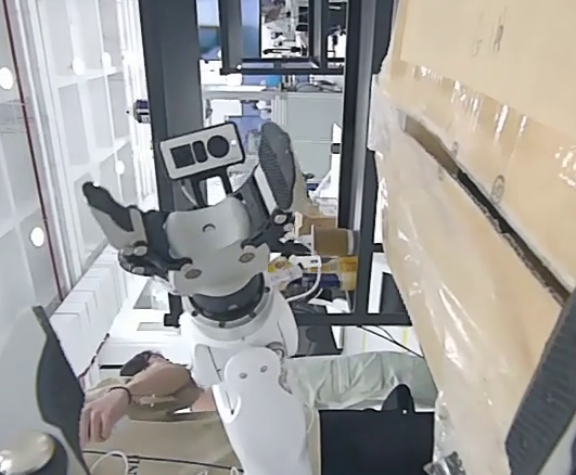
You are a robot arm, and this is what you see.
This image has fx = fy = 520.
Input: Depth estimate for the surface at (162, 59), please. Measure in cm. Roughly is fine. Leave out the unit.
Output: 79
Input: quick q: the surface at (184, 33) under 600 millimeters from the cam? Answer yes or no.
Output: No.
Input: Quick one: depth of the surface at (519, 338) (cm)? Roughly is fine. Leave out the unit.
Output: 15
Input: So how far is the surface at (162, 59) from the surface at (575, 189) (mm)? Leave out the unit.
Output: 764
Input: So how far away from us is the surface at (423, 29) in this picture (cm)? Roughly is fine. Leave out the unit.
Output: 29
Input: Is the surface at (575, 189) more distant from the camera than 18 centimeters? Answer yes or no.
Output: No.
